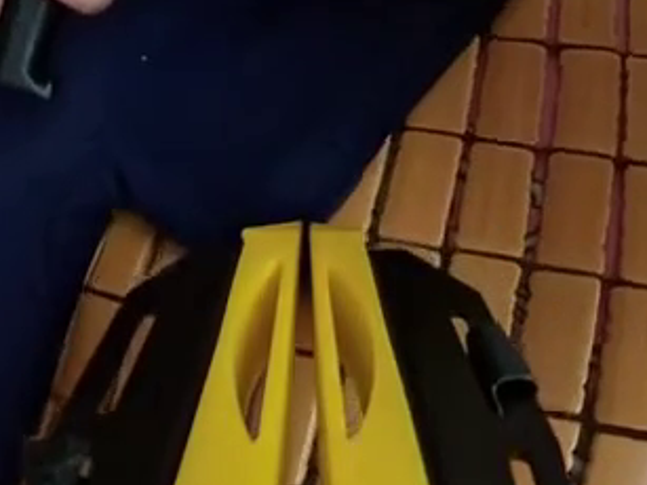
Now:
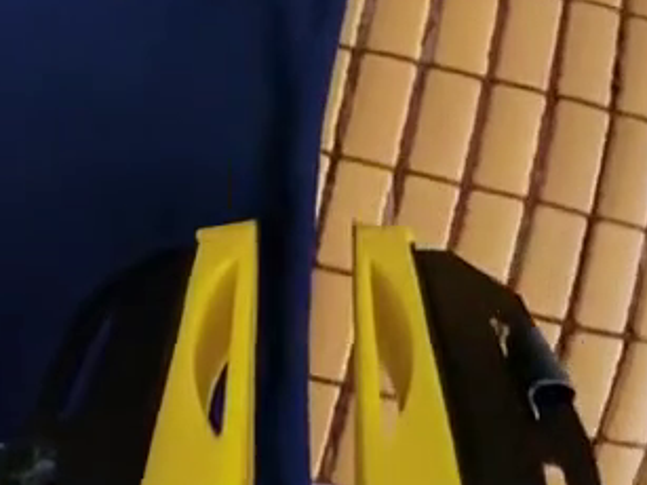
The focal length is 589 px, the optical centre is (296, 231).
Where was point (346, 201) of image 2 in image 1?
out of view
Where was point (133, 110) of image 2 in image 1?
out of view
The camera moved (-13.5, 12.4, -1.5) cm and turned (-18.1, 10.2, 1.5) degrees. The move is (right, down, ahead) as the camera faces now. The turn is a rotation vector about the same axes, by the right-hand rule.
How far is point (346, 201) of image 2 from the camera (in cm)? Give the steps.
In image 1: out of view, so can't triangulate
Estimated depth ≈ 18.0 cm
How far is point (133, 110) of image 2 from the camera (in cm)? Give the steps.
In image 1: out of view, so can't triangulate
Estimated depth ≈ 18.6 cm
